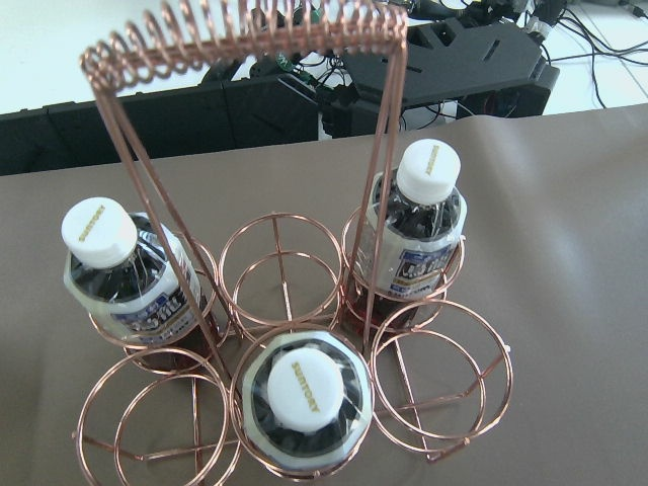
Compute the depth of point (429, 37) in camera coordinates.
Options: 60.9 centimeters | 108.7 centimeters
60.9 centimeters
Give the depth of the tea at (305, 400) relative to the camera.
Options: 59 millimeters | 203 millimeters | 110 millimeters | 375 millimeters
203 millimeters
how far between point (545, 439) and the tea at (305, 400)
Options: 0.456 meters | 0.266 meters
0.266 meters
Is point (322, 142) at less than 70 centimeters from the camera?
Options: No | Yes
Yes
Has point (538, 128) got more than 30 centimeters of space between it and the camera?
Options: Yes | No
Yes
